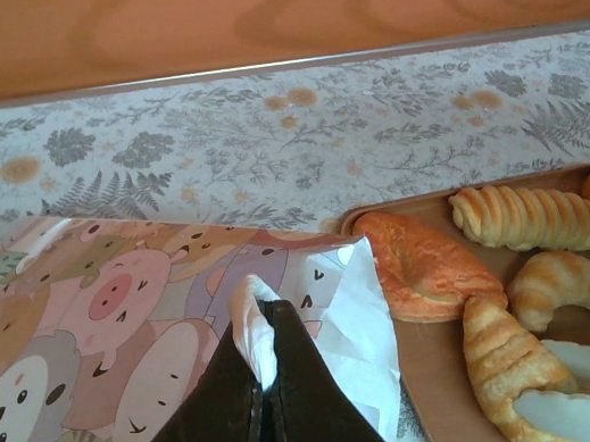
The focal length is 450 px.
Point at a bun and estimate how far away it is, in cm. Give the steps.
Pixel: (509, 363)
Edge pixels: (481, 407), (542, 346)
Apparent size = √((542 − 481)² + (407 − 346)²) = 86 px
Actual size ≈ 6.5 cm
Depth = focal length × actual size / apparent size = 450 × 6.5 / 86 = 34.0 cm
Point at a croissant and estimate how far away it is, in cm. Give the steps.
Pixel: (522, 219)
Edge pixels: (524, 249), (528, 189)
Apparent size = √((528 − 524)² + (249 − 189)²) = 60 px
Actual size ≈ 6.1 cm
Depth = focal length × actual size / apparent size = 450 × 6.1 / 60 = 45.8 cm
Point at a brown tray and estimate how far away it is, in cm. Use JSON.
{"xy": [451, 416], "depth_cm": 34.5}
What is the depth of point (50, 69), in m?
0.585
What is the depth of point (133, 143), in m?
0.529
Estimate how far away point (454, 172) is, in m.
0.523
